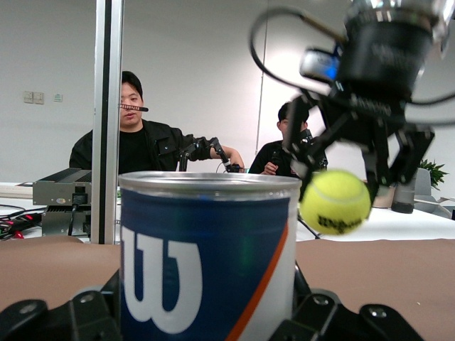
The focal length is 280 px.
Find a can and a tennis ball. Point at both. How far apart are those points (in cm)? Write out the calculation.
Can: pixel (207, 270), depth: about 8.7 cm
Tennis ball: pixel (335, 204), depth: about 22.3 cm
Gap in the image plane: about 9.3 cm
Depth gap = 22.3 - 8.7 = 13.6 cm
Total distance = sqrt(gap in the image plane^2 + depth gap^2) = sqrt(9.3^2 + 13.6^2) = 16.5 cm
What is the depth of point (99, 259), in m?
0.455
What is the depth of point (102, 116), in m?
0.484
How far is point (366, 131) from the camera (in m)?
0.256
